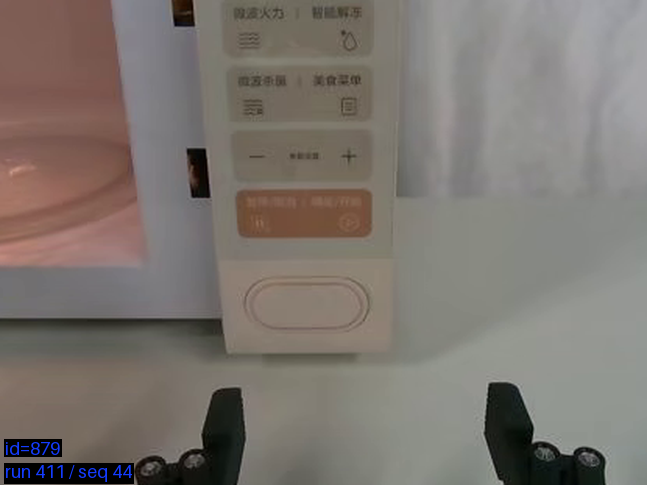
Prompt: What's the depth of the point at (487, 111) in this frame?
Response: Roughly 54.7 centimetres.

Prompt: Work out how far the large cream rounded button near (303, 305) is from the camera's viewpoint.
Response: Roughly 28.9 centimetres.

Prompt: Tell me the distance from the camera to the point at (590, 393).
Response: Roughly 29.5 centimetres.

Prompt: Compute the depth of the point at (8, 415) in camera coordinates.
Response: Roughly 28.6 centimetres.

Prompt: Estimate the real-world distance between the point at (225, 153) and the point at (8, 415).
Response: Roughly 15.7 centimetres.

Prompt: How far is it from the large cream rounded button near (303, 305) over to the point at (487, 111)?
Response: Roughly 33.6 centimetres.

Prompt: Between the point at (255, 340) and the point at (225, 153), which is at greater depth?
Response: The point at (255, 340).

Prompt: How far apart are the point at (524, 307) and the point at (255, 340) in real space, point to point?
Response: Roughly 16.2 centimetres.

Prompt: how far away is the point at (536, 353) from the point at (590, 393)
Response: Roughly 3.5 centimetres.

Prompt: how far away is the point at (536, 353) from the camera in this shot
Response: Roughly 32.3 centimetres.

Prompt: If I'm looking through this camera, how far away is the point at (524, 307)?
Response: Roughly 35.9 centimetres.

